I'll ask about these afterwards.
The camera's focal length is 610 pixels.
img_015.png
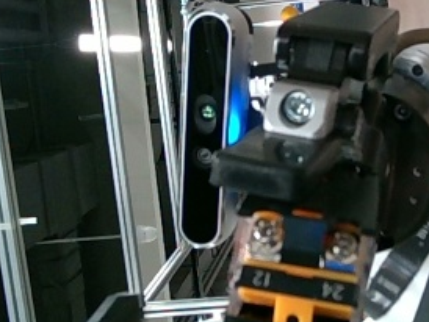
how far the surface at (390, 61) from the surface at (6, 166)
1255 mm.
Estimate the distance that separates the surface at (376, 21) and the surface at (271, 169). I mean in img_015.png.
81 mm.
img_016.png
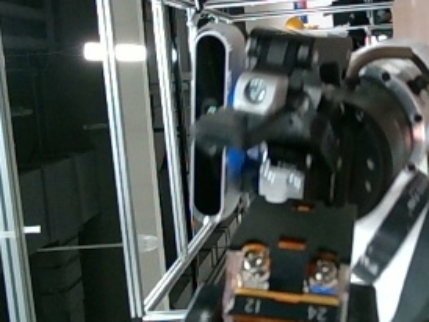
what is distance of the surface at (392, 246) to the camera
342 mm.
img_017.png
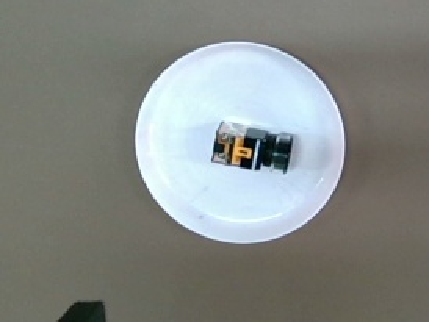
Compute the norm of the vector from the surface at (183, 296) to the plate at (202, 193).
108 mm.
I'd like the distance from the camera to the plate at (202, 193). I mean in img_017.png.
571 mm.
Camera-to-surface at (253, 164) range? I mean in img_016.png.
291 mm.
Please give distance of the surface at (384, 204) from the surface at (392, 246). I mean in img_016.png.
27 mm.
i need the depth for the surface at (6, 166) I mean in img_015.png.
1409 mm.
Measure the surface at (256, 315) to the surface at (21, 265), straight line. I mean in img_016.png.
1398 mm.
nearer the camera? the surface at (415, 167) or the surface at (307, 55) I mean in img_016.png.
The surface at (307, 55).
